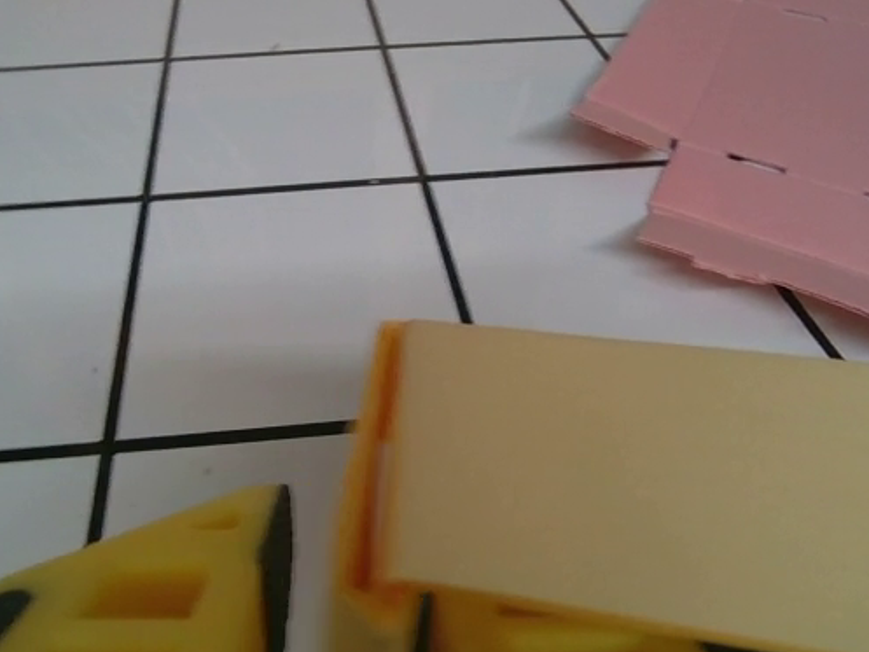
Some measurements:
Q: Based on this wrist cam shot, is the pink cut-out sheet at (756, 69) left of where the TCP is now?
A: No.
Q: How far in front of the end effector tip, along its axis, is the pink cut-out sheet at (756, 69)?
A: Approximately 0.241 m.
